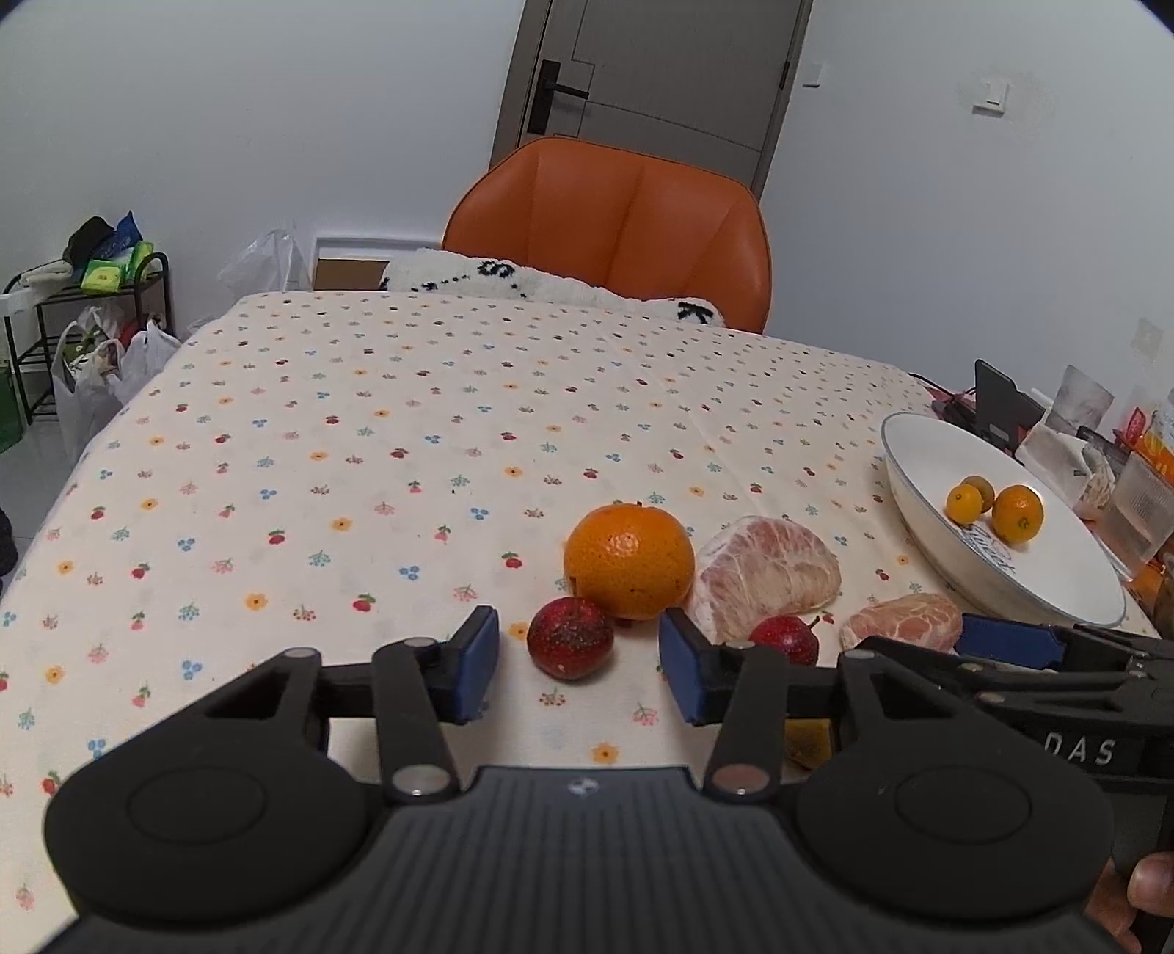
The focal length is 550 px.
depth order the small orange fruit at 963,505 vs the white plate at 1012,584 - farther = small orange fruit
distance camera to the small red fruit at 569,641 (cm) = 15.4
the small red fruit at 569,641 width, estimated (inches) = 1.0
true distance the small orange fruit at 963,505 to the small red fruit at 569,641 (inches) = 10.6
